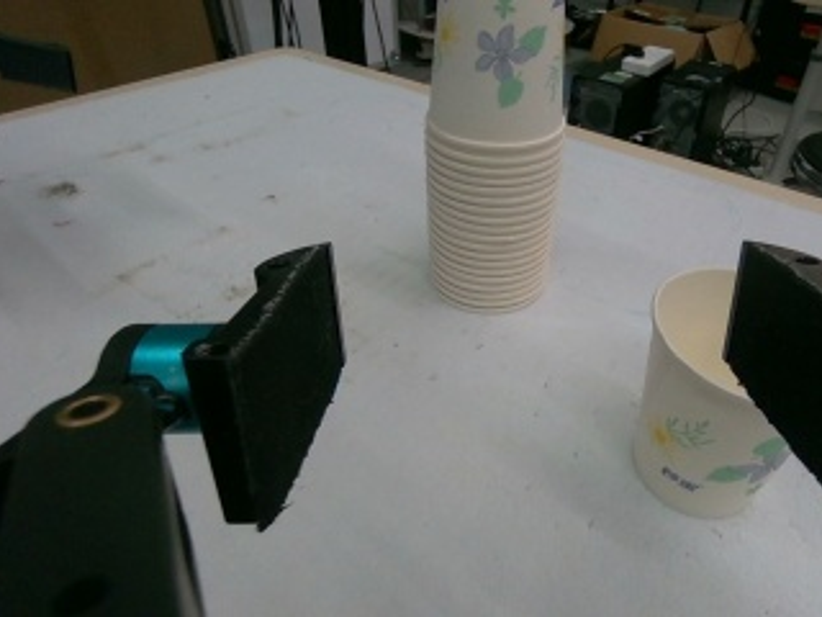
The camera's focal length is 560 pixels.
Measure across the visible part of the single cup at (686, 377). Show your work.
Actual size ≈ 9.5 cm
Edge pixels: (659, 289), (729, 515)
Apparent size = √((729 - 659)² + (515 - 289)²) = 237 px
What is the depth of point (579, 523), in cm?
22.2
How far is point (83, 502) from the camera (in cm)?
5.2
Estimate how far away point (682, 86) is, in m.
1.64
